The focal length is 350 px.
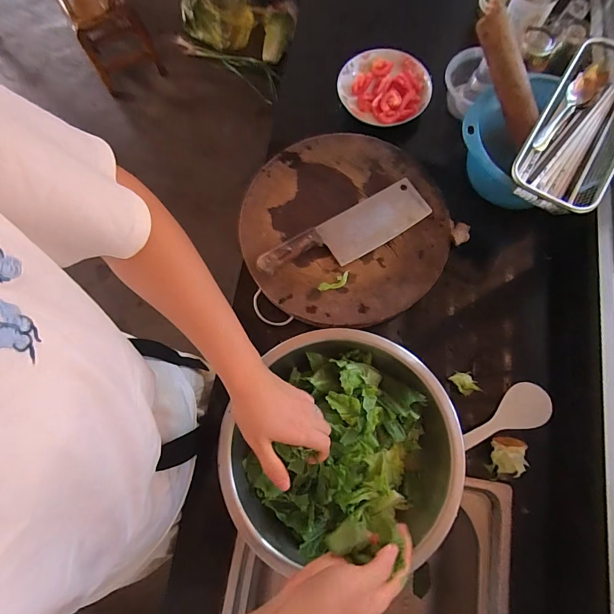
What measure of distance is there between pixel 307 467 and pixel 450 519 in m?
0.189

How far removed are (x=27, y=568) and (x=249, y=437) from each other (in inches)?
7.73

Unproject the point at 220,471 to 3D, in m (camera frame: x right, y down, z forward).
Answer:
(-0.116, 0.220, 0.469)

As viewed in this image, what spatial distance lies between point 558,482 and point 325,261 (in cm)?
60.9

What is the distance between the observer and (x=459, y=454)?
459 millimetres

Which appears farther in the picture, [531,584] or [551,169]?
[531,584]

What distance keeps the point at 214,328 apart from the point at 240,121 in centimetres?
158.2

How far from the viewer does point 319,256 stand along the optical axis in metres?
0.583

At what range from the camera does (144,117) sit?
1.696 metres

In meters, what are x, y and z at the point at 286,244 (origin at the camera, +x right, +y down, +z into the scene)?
(-0.033, -0.101, 0.566)

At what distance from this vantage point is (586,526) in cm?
60.1

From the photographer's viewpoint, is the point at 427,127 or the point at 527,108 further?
the point at 427,127

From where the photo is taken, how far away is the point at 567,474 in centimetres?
66.7

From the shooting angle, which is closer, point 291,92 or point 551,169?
point 551,169

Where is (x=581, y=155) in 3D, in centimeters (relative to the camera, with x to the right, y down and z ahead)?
(41.0, -22.7, 52.5)

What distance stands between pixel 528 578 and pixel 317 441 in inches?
20.51

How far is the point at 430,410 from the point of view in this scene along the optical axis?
0.516m

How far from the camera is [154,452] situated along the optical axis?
0.362 m

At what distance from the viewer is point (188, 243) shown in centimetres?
36.8

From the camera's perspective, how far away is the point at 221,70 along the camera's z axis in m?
1.638

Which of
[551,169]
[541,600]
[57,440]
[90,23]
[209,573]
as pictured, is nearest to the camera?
[57,440]

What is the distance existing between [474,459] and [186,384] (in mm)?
457

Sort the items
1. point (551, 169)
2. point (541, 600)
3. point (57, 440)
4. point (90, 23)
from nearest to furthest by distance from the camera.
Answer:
point (57, 440) → point (551, 169) → point (541, 600) → point (90, 23)
